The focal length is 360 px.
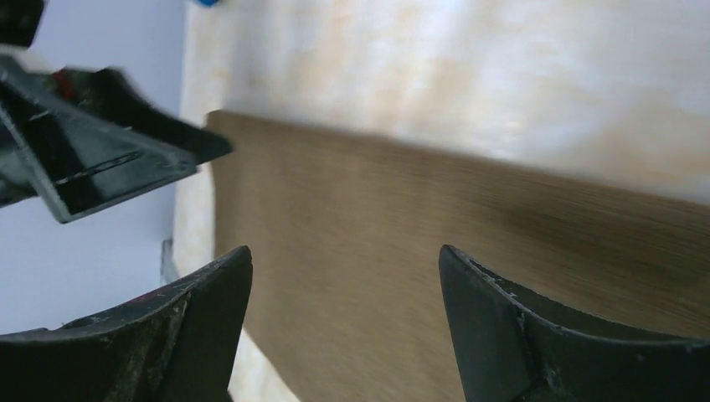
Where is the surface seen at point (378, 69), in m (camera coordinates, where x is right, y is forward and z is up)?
(0.014, 0.218, 0.080)

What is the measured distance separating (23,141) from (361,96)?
19.7 centimetres

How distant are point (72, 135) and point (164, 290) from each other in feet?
0.601

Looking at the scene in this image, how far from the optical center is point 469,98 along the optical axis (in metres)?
0.171

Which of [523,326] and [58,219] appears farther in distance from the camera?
[58,219]

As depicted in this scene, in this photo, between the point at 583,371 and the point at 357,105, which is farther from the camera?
the point at 357,105

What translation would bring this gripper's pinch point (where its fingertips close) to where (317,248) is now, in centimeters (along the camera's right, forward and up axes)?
(-2.5, 13.3, -1.4)

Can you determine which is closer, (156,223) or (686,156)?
(686,156)

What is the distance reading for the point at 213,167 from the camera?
452 millimetres

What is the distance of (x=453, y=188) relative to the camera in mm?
181

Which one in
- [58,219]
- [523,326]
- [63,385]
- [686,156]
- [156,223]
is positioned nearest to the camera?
[63,385]

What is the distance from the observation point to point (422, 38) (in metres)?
0.190

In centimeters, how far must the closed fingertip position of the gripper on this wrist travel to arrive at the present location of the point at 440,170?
7.1

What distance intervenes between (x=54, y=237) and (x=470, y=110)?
709mm

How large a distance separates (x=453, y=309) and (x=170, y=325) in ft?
0.298

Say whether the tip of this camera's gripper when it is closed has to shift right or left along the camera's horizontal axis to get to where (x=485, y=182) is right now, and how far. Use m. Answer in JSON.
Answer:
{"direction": "right", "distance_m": 0.064}

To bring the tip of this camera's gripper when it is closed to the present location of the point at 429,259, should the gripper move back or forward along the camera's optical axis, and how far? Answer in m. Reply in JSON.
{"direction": "forward", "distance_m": 0.047}

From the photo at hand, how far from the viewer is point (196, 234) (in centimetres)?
54.1

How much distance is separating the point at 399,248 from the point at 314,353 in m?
0.142

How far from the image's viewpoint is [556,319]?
7.6 centimetres

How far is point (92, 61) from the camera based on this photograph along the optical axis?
0.511 meters

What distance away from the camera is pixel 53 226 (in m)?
0.588

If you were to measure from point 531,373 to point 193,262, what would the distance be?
1.872 ft

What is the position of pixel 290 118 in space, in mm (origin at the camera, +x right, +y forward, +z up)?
(-54, 302, 71)

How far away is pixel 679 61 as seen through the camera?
11.3 cm

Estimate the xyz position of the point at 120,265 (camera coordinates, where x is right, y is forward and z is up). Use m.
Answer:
(-0.453, 0.690, -0.120)

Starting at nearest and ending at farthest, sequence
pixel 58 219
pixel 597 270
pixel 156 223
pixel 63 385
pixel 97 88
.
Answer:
1. pixel 63 385
2. pixel 597 270
3. pixel 58 219
4. pixel 97 88
5. pixel 156 223
